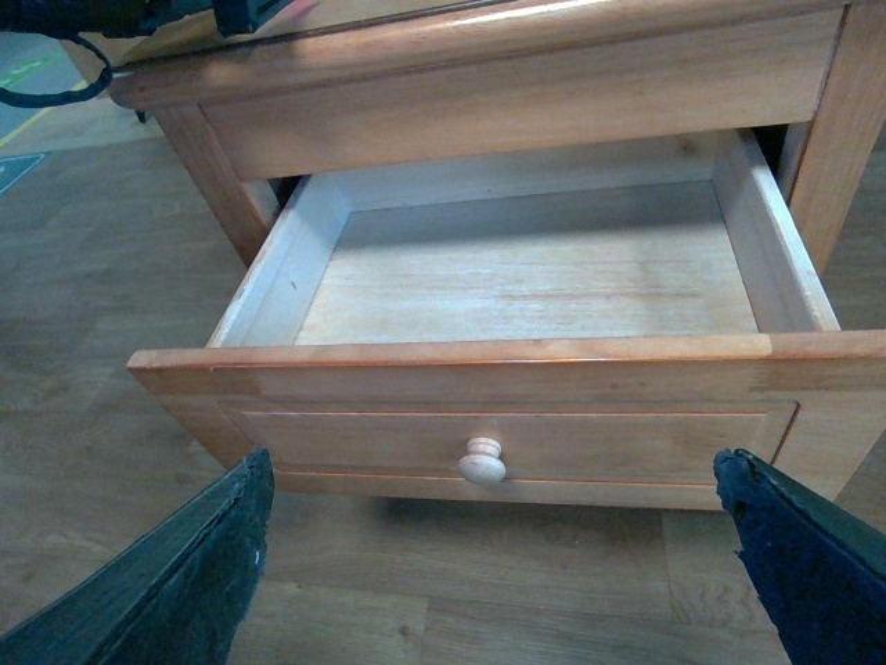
tool tip to the top drawer at x=457, y=353 along axis (centimetres):
13.8
